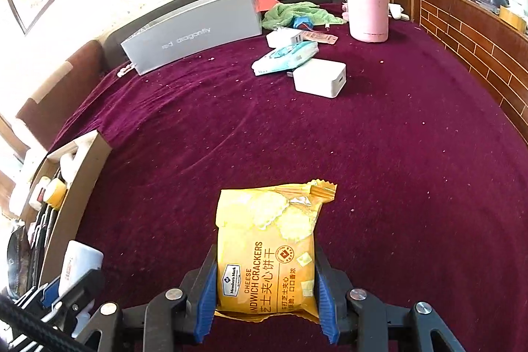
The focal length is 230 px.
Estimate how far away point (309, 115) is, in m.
0.210
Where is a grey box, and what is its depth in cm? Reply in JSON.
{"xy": [223, 17], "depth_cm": 31.7}
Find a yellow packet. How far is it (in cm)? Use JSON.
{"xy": [266, 245], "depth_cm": 10.0}
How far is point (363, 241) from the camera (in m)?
0.138
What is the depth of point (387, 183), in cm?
15.4
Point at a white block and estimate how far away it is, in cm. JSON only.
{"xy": [320, 77], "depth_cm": 20.8}
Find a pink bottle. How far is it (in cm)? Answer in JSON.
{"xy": [369, 29], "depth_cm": 25.7}
